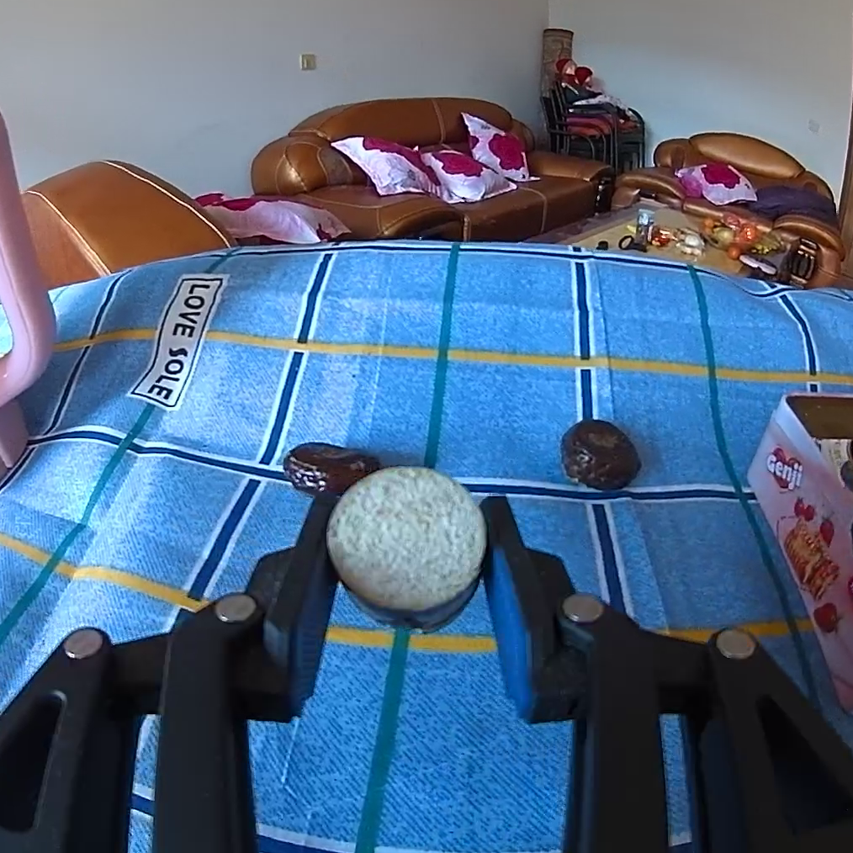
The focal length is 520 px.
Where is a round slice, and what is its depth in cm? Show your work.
Location: (407, 532)
Endpoints: (327, 539), (485, 539)
Size in the image = 485 - 327 = 158 px
Real size ≈ 3.1 cm
Distance = focal length · real size / size in the image = 520 · 3.1 / 158 = 10.2 cm
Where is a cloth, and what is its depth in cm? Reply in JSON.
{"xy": [458, 357], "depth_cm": 27.5}
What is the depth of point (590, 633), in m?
0.07
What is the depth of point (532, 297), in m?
0.29
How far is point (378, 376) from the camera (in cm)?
27.1
